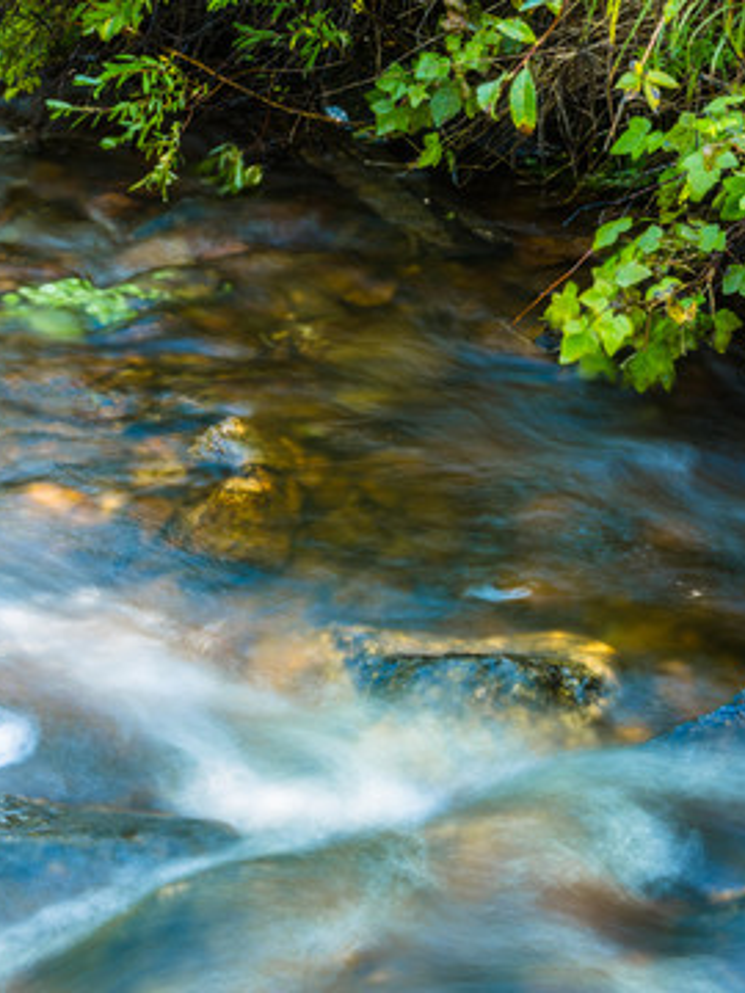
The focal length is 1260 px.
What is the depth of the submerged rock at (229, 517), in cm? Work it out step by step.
Edges: (174, 522), (298, 522)
Actual span ≈ 35.1 cm
Span in the image = 298 - 174 = 124 px
Depth = focal length * actual span / span in the image = 1260 * 35.1 / 124 = 356.7 cm
